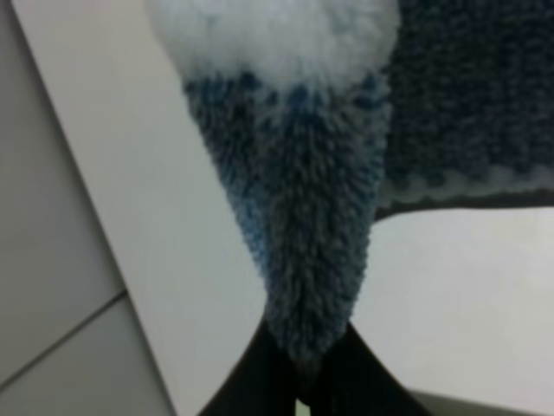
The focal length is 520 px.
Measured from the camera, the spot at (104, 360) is 316 mm away.
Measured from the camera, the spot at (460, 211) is 198 mm away.
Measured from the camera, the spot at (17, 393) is 272 mm away.
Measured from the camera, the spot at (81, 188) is 301 mm away.
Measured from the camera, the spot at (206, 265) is 286 mm away.
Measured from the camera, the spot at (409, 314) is 234 mm away.
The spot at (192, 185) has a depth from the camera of 262 mm.
